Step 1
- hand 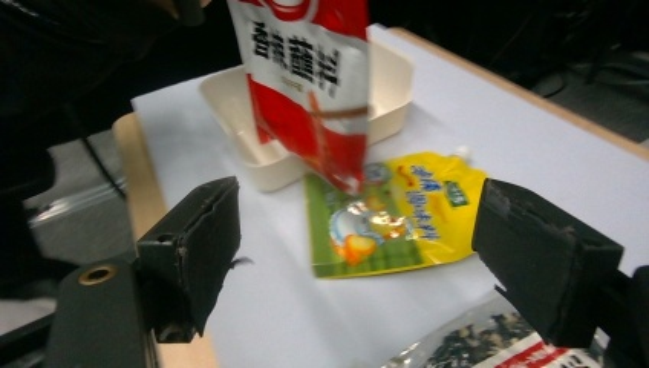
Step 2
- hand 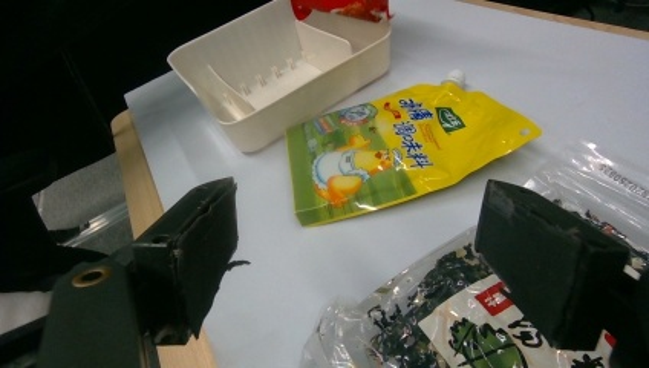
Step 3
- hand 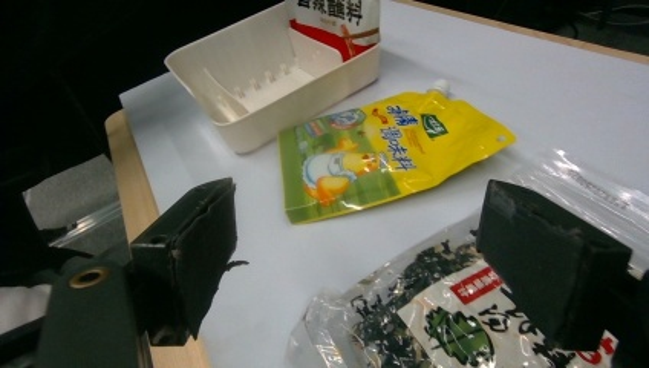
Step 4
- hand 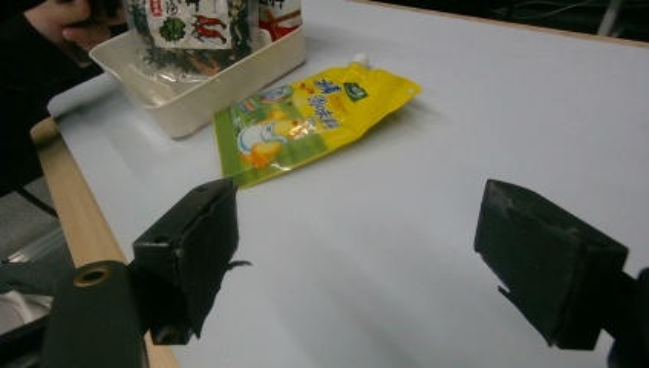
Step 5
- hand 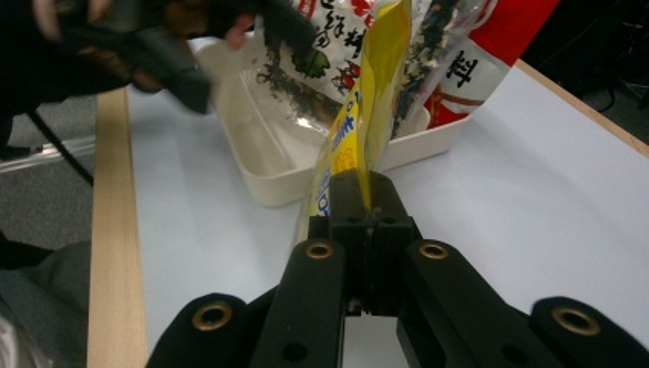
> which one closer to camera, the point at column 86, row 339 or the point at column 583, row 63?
Comparing the point at column 86, row 339 with the point at column 583, row 63, the nearer to the camera is the point at column 86, row 339.
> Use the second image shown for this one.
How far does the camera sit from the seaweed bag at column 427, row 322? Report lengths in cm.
The camera sees the seaweed bag at column 427, row 322 at a depth of 17.9 centimetres.
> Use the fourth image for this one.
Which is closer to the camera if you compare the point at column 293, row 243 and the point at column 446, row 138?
The point at column 293, row 243 and the point at column 446, row 138 differ in depth, and the closer of them is the point at column 293, row 243.
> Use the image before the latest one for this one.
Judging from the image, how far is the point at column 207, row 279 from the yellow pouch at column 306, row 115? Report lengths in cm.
The segment joining the point at column 207, row 279 and the yellow pouch at column 306, row 115 has a length of 27.1 centimetres.
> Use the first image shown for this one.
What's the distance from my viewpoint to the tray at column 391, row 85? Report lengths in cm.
In camera coordinates, the tray at column 391, row 85 has a depth of 43.7 centimetres.
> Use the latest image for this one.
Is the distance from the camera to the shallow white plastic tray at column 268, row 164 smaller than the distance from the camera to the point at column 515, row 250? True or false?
false
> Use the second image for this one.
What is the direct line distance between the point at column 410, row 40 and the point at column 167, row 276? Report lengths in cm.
The straight-line distance between the point at column 410, row 40 and the point at column 167, row 276 is 46.2 centimetres.
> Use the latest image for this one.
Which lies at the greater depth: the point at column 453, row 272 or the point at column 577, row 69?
Between the point at column 577, row 69 and the point at column 453, row 272, the one that lies farther from the camera is the point at column 577, row 69.
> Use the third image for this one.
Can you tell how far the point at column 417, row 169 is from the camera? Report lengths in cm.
The camera depth at the point at column 417, row 169 is 29.0 centimetres.
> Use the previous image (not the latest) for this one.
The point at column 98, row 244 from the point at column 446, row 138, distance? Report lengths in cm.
distance from the point at column 98, row 244 to the point at column 446, row 138 is roughly 33.5 centimetres
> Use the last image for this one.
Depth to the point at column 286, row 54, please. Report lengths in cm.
From the lens, the point at column 286, row 54 is about 28.4 centimetres away.
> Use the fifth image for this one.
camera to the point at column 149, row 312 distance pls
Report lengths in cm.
Measured from the camera, the point at column 149, row 312 is 23.6 centimetres away.
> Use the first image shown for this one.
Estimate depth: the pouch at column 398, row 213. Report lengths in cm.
As far as I can tell, the pouch at column 398, row 213 is 32.4 centimetres from the camera.
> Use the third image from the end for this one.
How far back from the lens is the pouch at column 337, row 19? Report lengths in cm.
The pouch at column 337, row 19 is at a depth of 38.7 centimetres.
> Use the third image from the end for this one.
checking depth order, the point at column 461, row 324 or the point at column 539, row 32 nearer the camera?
Of the point at column 461, row 324 and the point at column 539, row 32, the camera is closer to the point at column 461, row 324.
